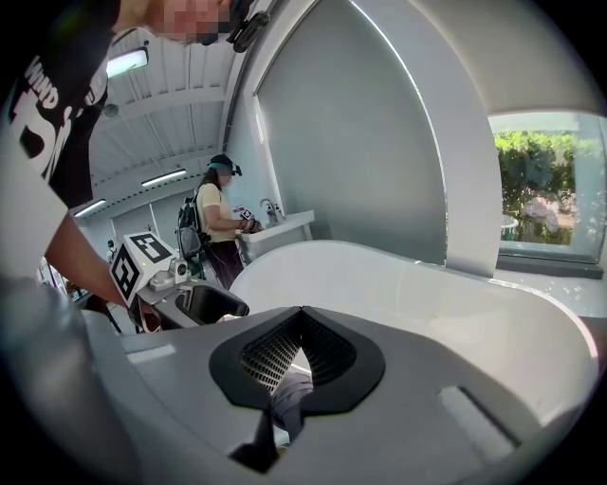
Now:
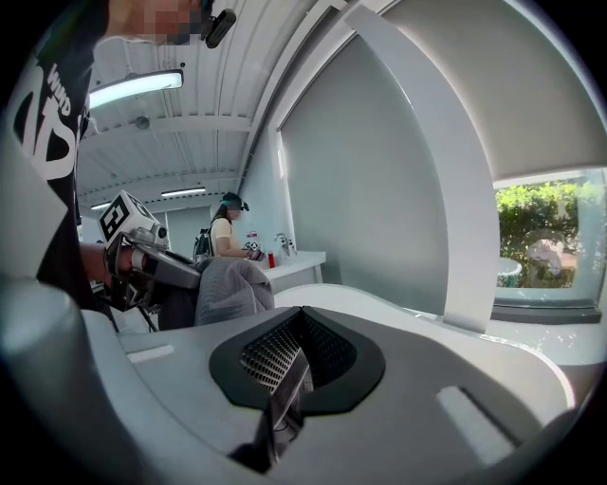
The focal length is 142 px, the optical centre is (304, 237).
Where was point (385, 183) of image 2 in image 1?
[370, 127]
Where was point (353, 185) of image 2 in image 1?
[336, 135]
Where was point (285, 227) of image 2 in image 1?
[270, 192]
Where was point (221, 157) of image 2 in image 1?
[198, 134]
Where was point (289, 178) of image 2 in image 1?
[270, 141]
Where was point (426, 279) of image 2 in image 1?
[422, 226]
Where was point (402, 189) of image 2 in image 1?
[389, 132]
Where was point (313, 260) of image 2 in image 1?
[301, 219]
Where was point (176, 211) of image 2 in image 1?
[160, 200]
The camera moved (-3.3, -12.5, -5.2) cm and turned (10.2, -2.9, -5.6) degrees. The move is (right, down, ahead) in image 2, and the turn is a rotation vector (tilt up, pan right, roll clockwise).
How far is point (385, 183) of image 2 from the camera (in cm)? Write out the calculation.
In image 1: (370, 127)
Lens distortion: too large to triangulate
Estimated depth ≈ 76.1 cm
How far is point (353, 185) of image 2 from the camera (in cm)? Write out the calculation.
In image 1: (336, 135)
Lens distortion: too large to triangulate
Estimated depth ≈ 96.4 cm
